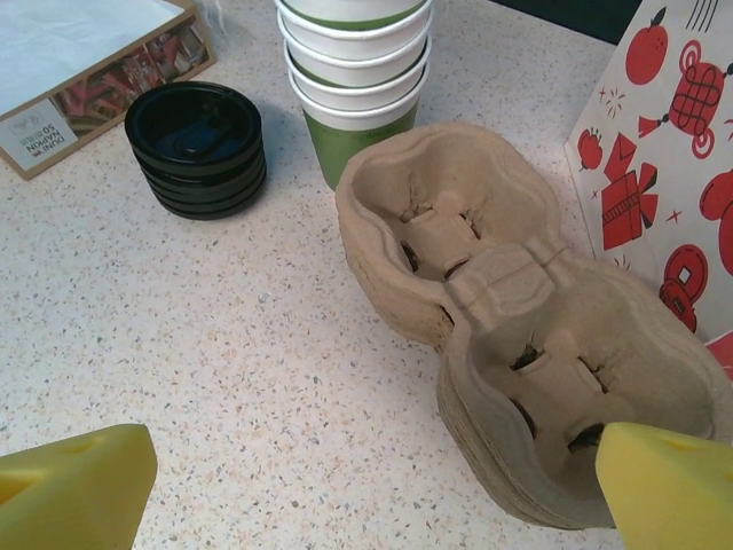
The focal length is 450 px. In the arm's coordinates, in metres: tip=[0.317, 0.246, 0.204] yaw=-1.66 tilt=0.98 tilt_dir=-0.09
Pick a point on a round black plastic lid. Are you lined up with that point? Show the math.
Round black plastic lid: pixel (189, 128)
Going straight down, the gripper lands at: (373, 504)
Gap right in the picture ≈ -0.133 m
Gap up in the picture ≈ 0.245 m
Picture right, in the arm's axes = (cos(yaw), sin(yaw)) = (cos(-1.66), sin(-1.66)) = (-0.089, -0.996)
Picture up, in the arm's axes = (-sin(yaw), cos(yaw)) = (0.996, -0.089)
Move = gap right × picture right + gap up × picture up = -0.133 × (-0.089, -0.996) + 0.245 × (0.996, -0.089) = (0.256, 0.111) m
Target = tip + move = (0.317, 0.246) + (0.256, 0.111) = (0.573, 0.357) m
Distance to move = √(0.256² + 0.111²) = 0.279 m
Lined up (within 0.02 m)? 0.279 ≥ 0.02, so no
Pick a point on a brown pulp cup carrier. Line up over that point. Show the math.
Brown pulp cup carrier: pixel (556, 344)
Going straight down, the gripper lands at: (373, 504)
Gap right in the picture ≈ 0.098 m
Gap up in the picture ≈ 0.072 m
Picture right, in the arm's axes = (cos(yaw), sin(yaw)) = (cos(-1.66), sin(-1.66)) = (-0.089, -0.996)
Picture up, in the arm's axes = (-sin(yaw), cos(yaw)) = (0.996, -0.089)
Move = gap right × picture right + gap up × picture up = 0.098 × (-0.089, -0.996) + 0.072 × (0.996, -0.089) = (0.063, -0.104) m
Target = tip + move = (0.317, 0.246) + (0.063, -0.104) = (0.380, 0.142) m
Distance to move = √(0.063² + (-0.104)²) = 0.122 m
Lined up before moving (within 0.02 m)? 0.122 ≥ 0.02, so no
